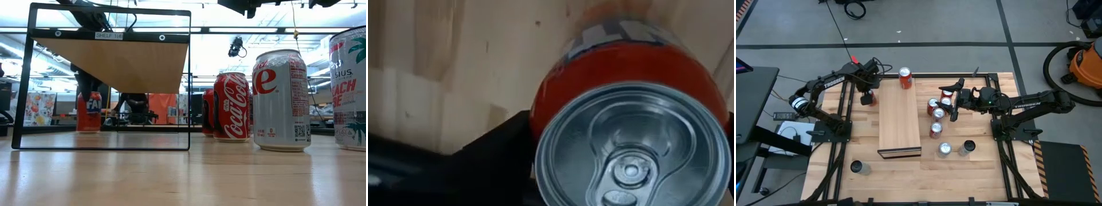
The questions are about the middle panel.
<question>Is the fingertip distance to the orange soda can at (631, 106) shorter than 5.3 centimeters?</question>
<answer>yes</answer>
